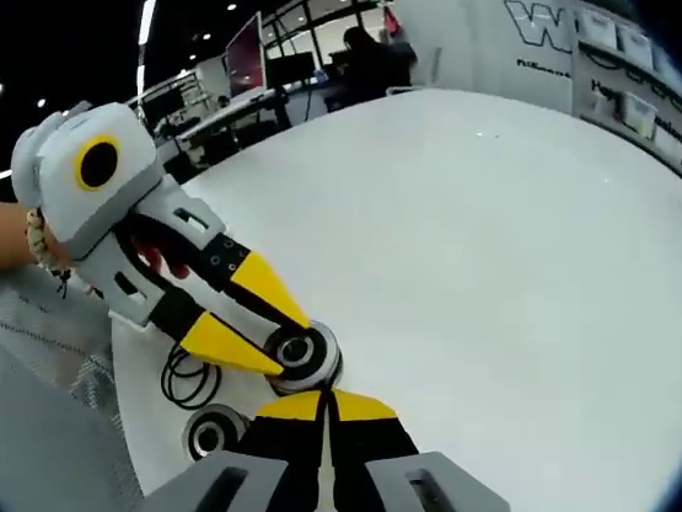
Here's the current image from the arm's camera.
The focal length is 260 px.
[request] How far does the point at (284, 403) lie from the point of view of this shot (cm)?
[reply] 8.5
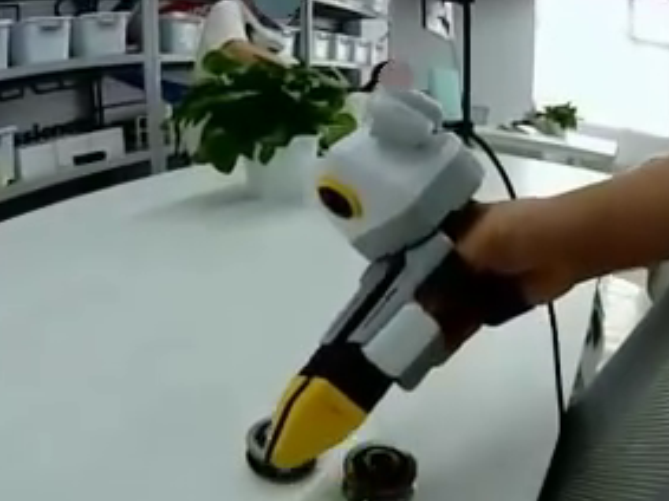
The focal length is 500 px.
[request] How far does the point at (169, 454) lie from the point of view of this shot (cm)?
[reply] 28.6
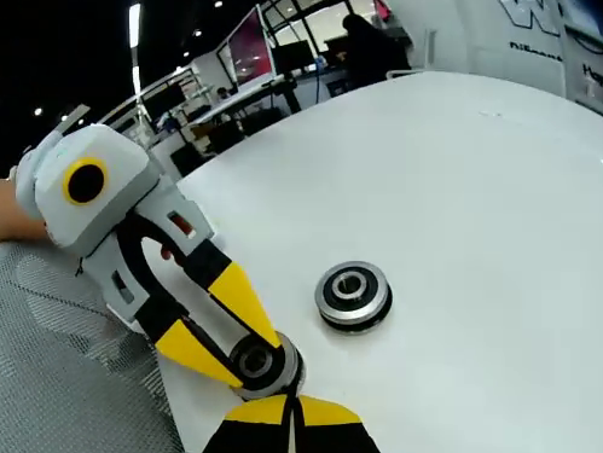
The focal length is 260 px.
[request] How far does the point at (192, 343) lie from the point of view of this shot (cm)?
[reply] 11.0
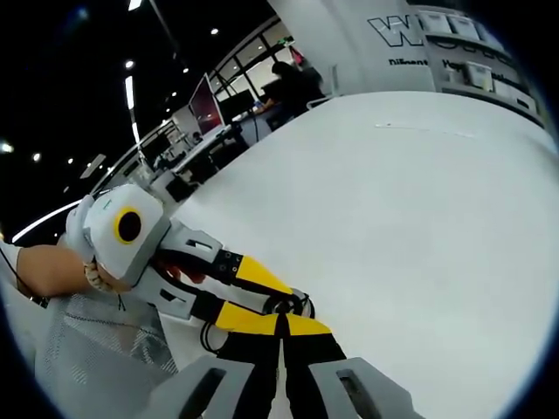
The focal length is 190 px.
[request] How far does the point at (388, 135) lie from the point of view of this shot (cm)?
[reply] 31.0
